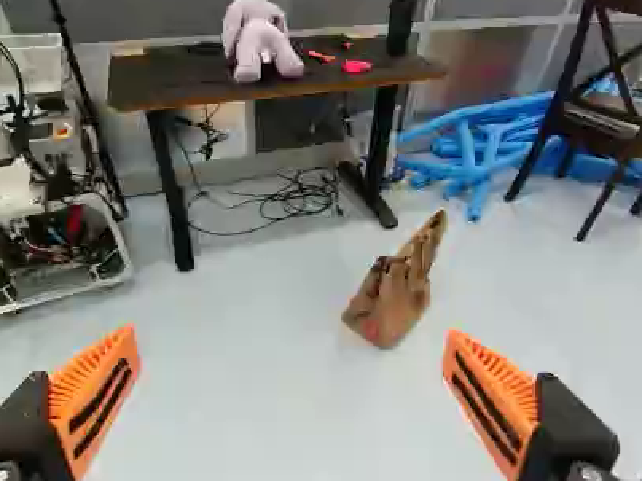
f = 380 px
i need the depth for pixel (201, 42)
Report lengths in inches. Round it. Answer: Approx. 59 inches.
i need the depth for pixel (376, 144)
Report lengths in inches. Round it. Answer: Approx. 64 inches.
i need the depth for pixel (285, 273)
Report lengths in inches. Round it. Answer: Approx. 57 inches.
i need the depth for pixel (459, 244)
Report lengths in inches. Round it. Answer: Approx. 64 inches.
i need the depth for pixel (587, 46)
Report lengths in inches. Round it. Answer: Approx. 86 inches.
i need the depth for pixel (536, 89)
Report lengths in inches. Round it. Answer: Approx. 90 inches.
